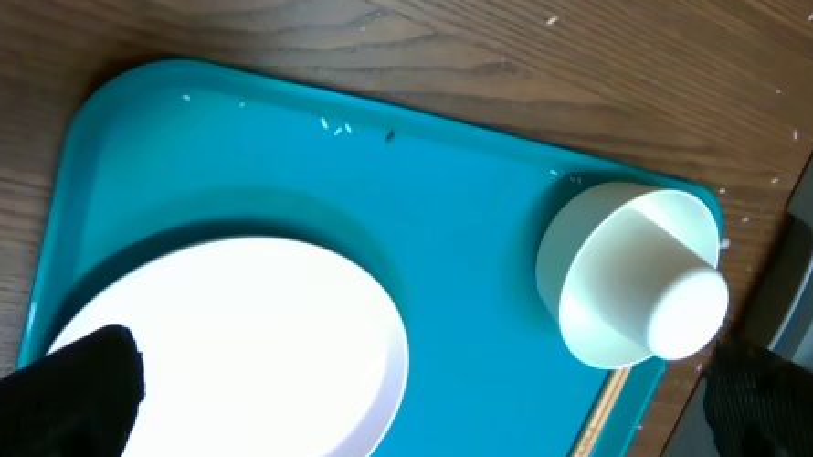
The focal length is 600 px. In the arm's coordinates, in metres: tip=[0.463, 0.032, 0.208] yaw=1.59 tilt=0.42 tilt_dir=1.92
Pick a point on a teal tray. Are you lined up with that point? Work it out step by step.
Teal tray: pixel (214, 152)
Where the gripper would land: (252, 91)
Offset right in the picture ≈ -0.019 m
Offset up in the picture ≈ -0.029 m
Picture right, in the arm's axes = (cos(yaw), sin(yaw)) = (cos(1.59), sin(1.59)) = (-0.019, 1.000)
Picture up, in the arm's axes = (-sin(yaw), cos(yaw)) = (-1.000, -0.019)
Move = offset right * picture right + offset up * picture up = -0.019 * (-0.019, 1.000) + (-0.029) * (-1.000, -0.019) = (0.029, -0.018) m
New position = tip + move = (0.463, 0.032) + (0.029, -0.018) = (0.492, 0.014) m
Distance to move = sqrt(0.029^2 + (-0.018)^2) = 0.034 m
Lined up (within 0.02 m)? 0.034 >= 0.02, so no
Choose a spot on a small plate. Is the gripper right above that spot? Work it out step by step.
Small plate: pixel (263, 322)
Where the gripper would land: (252, 91)
Offset right in the picture ≈ -0.004 m
Offset up in the picture ≈ -0.121 m
Picture right, in the arm's axes = (cos(yaw), sin(yaw)) = (cos(1.59), sin(1.59)) = (-0.019, 1.000)
Picture up, in the arm's axes = (-sin(yaw), cos(yaw)) = (-1.000, -0.019)
Move = offset right * picture right + offset up * picture up = -0.004 * (-0.019, 1.000) + (-0.121) * (-1.000, -0.019) = (0.121, -0.002) m
New position = tip + move = (0.463, 0.032) + (0.121, -0.002) = (0.584, 0.030) m
Distance to move = sqrt(0.121^2 + (-0.002)^2) = 0.121 m
Lined up (within 0.02 m)? 0.121 >= 0.02, so no
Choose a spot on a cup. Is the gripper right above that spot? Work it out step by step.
Cup: pixel (633, 289)
Where the gripper would land: (252, 91)
Offset right in the picture ≈ 0.180 m
Offset up in the picture ≈ -0.109 m
Picture right, in the arm's axes = (cos(yaw), sin(yaw)) = (cos(1.59), sin(1.59)) = (-0.019, 1.000)
Picture up, in the arm's axes = (-sin(yaw), cos(yaw)) = (-1.000, -0.019)
Move = offset right * picture right + offset up * picture up = 0.180 * (-0.019, 1.000) + (-0.109) * (-1.000, -0.019) = (0.106, 0.182) m
New position = tip + move = (0.463, 0.032) + (0.106, 0.182) = (0.569, 0.214) m
Distance to move = sqrt(0.106^2 + 0.182^2) = 0.211 m
Lined up (within 0.02 m)? 0.211 >= 0.02, so no
